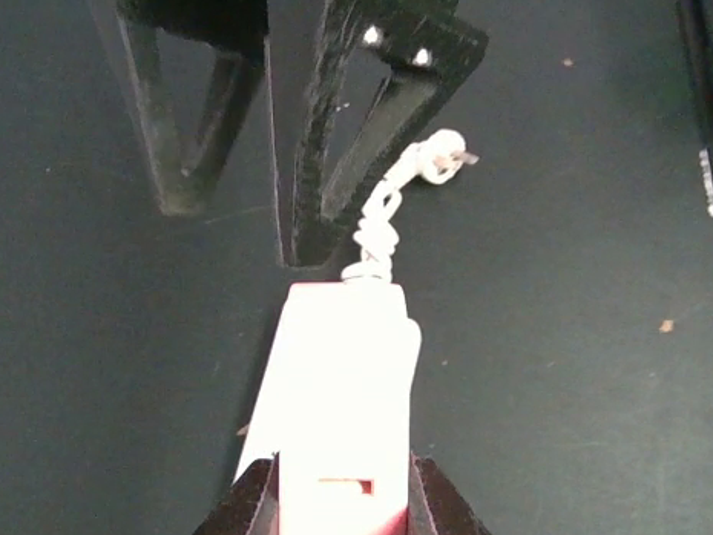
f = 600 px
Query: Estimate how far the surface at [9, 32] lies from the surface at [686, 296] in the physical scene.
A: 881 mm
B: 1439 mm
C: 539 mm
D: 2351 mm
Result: C
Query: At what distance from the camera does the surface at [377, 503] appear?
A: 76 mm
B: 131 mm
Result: A
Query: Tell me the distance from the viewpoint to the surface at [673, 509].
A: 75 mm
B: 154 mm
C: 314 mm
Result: C
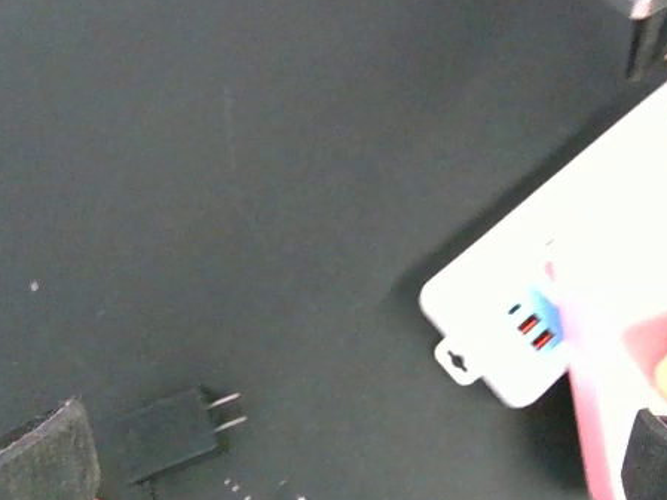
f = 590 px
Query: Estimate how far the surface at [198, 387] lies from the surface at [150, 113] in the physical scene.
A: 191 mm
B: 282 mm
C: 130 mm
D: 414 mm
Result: A
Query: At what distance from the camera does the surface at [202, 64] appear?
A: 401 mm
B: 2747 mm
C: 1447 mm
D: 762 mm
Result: A
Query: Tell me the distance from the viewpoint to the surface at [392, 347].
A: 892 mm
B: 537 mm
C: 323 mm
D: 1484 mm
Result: C
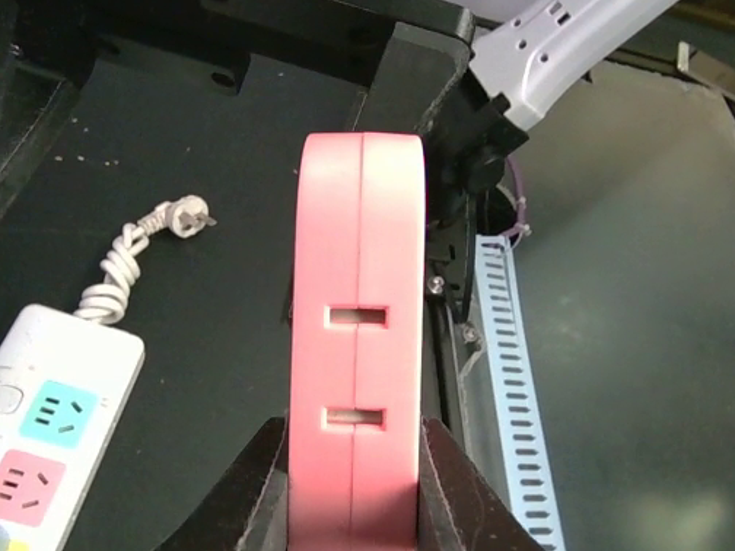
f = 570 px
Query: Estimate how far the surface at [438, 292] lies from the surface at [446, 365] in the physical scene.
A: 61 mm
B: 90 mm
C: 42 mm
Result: A
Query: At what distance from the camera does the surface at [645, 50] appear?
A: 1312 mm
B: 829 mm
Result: B
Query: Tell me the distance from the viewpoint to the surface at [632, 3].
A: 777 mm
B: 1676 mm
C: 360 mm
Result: C
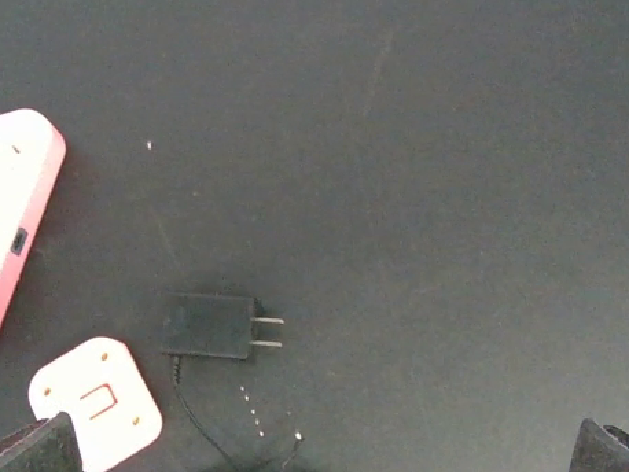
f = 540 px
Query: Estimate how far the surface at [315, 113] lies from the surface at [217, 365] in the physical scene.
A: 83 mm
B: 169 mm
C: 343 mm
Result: B
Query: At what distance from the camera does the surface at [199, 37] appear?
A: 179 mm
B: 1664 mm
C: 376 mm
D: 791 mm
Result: C
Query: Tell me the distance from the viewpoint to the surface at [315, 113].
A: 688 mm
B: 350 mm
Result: B
